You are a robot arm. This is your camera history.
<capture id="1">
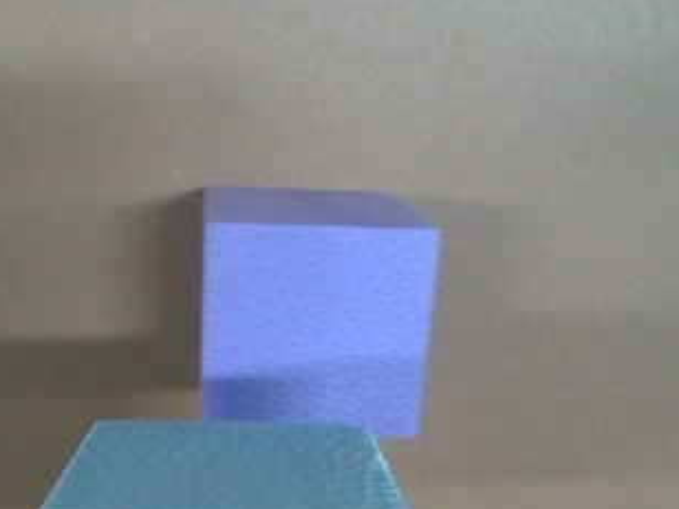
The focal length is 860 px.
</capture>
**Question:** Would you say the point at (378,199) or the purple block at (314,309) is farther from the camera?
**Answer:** the point at (378,199)

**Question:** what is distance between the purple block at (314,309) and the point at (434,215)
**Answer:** 78 millimetres

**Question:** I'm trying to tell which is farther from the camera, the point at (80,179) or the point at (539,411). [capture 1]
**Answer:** the point at (539,411)

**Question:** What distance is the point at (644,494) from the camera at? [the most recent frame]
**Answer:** 318 millimetres

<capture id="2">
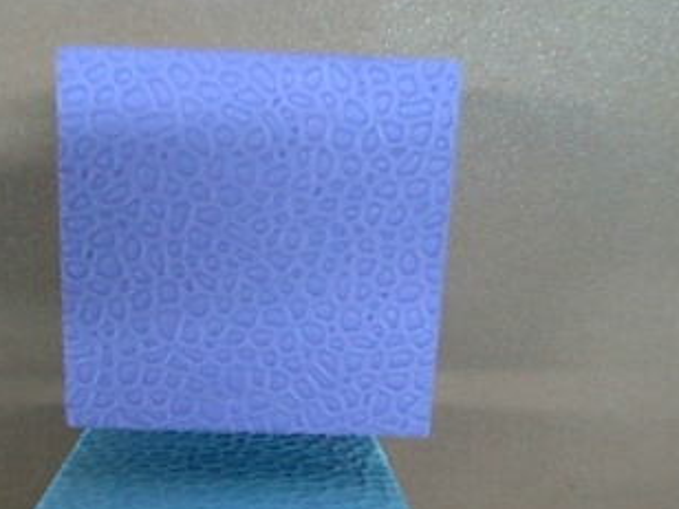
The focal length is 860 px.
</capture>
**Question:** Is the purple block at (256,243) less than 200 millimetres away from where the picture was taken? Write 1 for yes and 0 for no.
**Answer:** 1

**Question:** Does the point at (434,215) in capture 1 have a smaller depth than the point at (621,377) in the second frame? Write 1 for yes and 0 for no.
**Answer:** 0

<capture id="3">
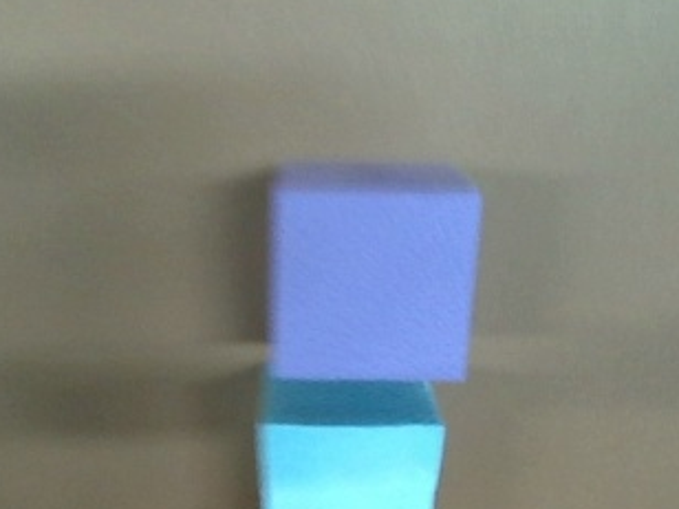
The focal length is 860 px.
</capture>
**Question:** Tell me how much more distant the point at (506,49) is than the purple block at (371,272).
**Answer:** 47 millimetres

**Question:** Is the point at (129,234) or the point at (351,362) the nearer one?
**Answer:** the point at (351,362)

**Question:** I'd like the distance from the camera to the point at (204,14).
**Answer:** 286 millimetres

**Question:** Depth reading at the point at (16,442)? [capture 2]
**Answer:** 190 millimetres

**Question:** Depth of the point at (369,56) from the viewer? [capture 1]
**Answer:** 264 millimetres

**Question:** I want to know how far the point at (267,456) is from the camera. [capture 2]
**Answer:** 142 millimetres

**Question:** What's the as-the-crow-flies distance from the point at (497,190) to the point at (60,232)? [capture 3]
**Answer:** 154 millimetres

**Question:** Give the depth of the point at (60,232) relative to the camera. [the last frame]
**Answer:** 302 millimetres

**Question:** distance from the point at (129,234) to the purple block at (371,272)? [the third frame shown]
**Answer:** 103 millimetres

